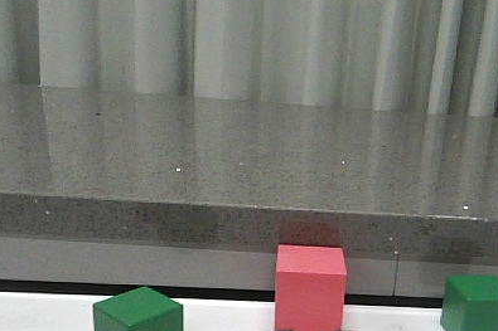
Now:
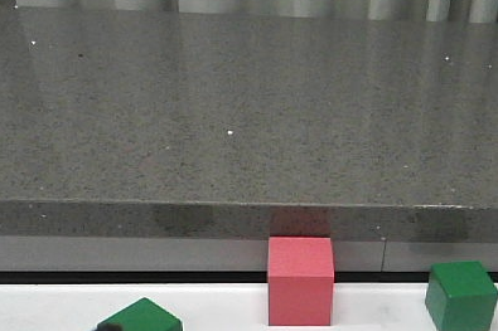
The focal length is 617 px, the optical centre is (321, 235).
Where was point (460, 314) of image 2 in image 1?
[480, 322]
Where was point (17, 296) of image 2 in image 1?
[6, 300]
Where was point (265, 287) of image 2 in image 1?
[271, 301]
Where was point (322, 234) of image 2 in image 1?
[332, 244]
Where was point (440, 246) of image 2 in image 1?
[455, 265]
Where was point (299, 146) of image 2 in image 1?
[309, 175]
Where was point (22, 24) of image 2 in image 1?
[43, 95]
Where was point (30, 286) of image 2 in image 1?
[22, 293]
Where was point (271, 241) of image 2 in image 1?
[280, 248]
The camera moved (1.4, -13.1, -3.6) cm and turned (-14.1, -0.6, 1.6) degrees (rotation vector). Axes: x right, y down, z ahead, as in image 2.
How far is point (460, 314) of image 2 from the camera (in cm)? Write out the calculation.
Same point in image 1: (480, 322)
Lens distortion: small
With the camera's turn undone = (480, 322) rotated by (14.1, 0.6, -1.6) degrees = (487, 165)
Parallax in y = 165 - 314 = -149 px
Pixels from centre = 165 - 235 = -70 px
Depth = (focal length * move down - pixels from centre * move ahead) / parallax = (617 * (-13.1) - (-70) * (-3.6)) / (-149) = (-8082.7 - 252) / (-149) = -8334.7 / (-149) = 55.9 cm
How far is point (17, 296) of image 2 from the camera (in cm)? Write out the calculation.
Same point in image 1: (6, 300)
Lens distortion: small
With the camera's turn undone = (6, 300) rotated by (14.1, 0.6, -1.6) degrees = (13, 156)
Parallax in y = 156 - 296 = -140 px
Pixels from centre = 156 - 235 = -79 px
Depth = (focal length * move down - pixels from centre * move ahead) / parallax = (617 * (-13.1) - (-79) * (-3.6)) / (-140) = (-8082.7 - 284.4) / (-140) = -8367.1 / (-140) = 59.8 cm
